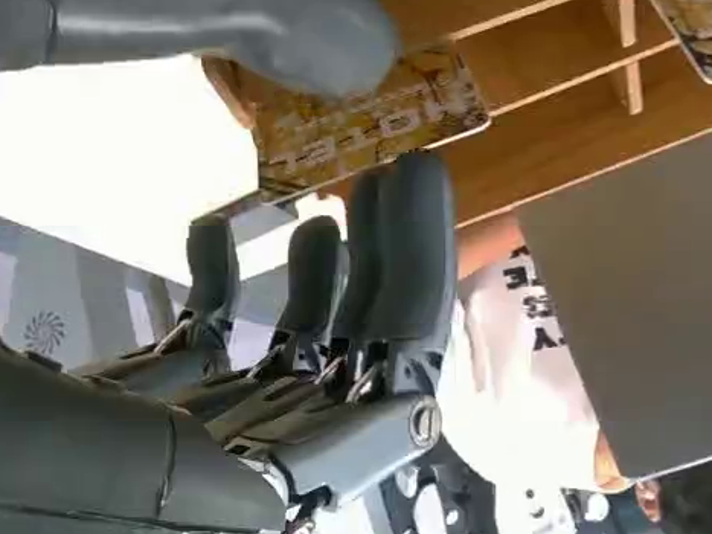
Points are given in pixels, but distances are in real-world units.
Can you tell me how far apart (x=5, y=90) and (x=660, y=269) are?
33.2cm

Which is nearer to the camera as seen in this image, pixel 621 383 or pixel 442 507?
pixel 621 383

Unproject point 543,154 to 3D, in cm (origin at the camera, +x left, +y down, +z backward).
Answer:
(-6.1, -3.6, -21.1)

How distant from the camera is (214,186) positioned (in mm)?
479

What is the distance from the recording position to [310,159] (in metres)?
0.16

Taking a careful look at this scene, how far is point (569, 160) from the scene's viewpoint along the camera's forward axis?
0.21 m

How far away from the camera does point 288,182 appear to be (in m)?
0.15

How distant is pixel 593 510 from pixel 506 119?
7.802 ft

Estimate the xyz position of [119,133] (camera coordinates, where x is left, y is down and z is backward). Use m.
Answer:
(0.131, -0.074, -0.373)

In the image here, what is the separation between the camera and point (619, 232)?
1.167 ft

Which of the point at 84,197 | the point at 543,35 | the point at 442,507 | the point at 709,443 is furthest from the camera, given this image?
the point at 442,507

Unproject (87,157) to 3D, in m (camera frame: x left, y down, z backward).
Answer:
(0.153, -0.062, -0.385)

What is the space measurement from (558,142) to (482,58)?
0.04m

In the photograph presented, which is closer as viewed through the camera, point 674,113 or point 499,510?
point 674,113

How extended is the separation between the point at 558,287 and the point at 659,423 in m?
0.09

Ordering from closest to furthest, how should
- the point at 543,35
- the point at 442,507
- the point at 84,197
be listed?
the point at 543,35 → the point at 84,197 → the point at 442,507

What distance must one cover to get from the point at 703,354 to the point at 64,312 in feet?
4.33

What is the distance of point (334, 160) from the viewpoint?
0.500ft

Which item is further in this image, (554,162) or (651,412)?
(651,412)

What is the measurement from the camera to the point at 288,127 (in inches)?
6.49

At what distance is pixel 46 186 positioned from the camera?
40.2cm

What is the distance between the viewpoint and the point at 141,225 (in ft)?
1.64

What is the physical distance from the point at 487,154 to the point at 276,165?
0.09m
